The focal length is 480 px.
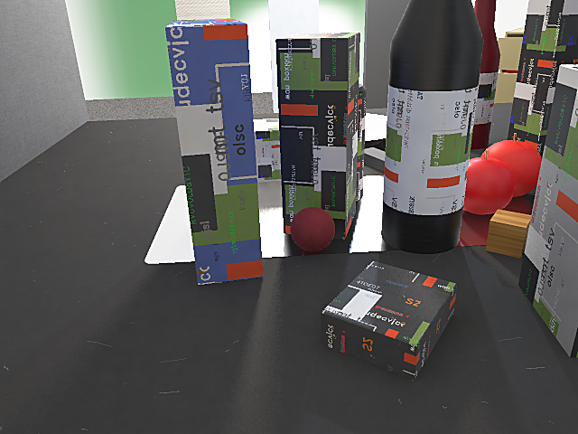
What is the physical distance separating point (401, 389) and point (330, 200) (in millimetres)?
214

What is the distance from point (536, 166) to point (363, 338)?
346 mm

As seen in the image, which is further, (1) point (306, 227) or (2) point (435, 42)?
(1) point (306, 227)

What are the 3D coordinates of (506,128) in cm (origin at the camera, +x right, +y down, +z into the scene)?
(38.9, -15.8, 86.5)

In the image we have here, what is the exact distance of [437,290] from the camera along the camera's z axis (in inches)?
13.69

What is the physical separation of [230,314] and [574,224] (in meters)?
0.249

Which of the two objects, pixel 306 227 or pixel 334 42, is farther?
pixel 306 227

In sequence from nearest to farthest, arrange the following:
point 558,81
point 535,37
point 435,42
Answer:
point 558,81, point 435,42, point 535,37

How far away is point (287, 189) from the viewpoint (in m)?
0.481

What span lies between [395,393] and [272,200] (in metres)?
0.332

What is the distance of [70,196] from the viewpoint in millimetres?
625

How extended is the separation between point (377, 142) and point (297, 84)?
1.192ft

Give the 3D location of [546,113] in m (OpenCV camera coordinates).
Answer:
(0.322, -0.129, 0.603)

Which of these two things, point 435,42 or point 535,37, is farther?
point 535,37

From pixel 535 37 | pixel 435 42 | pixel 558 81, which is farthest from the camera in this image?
pixel 535 37

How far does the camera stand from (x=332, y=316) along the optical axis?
0.325 metres

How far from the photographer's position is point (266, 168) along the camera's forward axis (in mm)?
641

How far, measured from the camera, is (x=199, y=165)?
1.229 feet

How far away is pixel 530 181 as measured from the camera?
54.0cm

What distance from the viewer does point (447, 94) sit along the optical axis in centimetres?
39.4

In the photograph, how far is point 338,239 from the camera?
0.488m

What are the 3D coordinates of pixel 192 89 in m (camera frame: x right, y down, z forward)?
(-0.070, -0.092, 0.351)

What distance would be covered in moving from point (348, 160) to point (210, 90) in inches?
6.38
